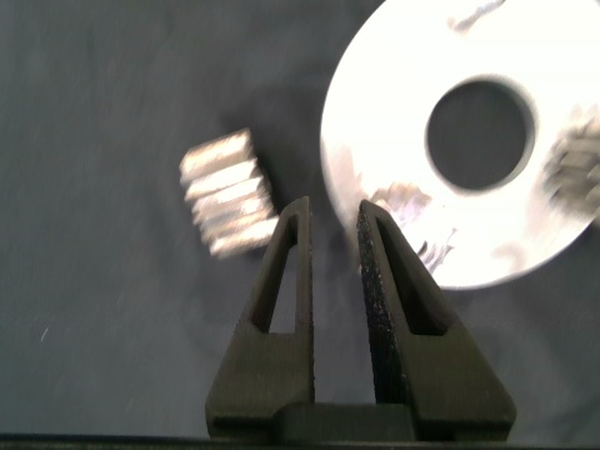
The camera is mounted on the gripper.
Seen from the camera, the smaller gear @ (226,193) lies at a depth of 6.5 in.
Measured in 3D, the distance from the smaller gear @ (226,193) to point (290,24) is 2.9 in.
The depth of point (469,81) is 6.8 in.
The distance from point (238,61) to point (471,305) is 6.3 in.
